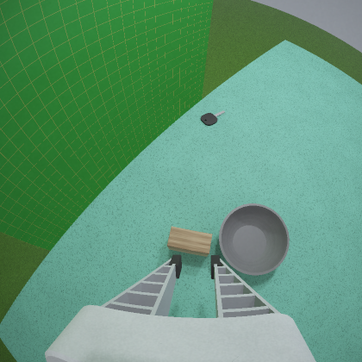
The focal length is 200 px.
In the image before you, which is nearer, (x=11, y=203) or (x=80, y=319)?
(x=80, y=319)

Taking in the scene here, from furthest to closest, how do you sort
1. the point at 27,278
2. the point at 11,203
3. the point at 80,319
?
the point at 27,278
the point at 11,203
the point at 80,319

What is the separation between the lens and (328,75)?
0.469m

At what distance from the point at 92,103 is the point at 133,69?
184 mm

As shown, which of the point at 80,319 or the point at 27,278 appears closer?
the point at 80,319

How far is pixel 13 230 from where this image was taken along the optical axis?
0.541 meters

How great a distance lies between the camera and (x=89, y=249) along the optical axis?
0.845 feet

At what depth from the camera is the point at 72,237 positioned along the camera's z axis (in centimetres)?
26.5

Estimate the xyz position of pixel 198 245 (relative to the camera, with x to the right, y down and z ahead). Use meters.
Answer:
(0.019, 0.074, 0.227)

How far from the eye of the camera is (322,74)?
18.36 inches

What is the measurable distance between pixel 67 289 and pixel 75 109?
0.504 m

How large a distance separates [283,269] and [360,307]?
0.571 ft

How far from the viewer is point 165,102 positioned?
907mm

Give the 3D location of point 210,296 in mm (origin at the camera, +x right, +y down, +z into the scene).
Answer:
(33, 146, 228)

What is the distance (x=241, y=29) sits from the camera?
6.279 ft

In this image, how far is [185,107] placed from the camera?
1.085 metres

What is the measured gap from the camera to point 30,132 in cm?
45.0

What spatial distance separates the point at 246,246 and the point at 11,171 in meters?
0.624

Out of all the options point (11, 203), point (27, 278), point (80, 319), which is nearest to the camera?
point (80, 319)

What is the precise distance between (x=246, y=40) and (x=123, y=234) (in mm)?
2287

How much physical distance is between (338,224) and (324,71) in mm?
533

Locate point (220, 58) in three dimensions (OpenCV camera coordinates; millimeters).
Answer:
(312, -1072, 1529)
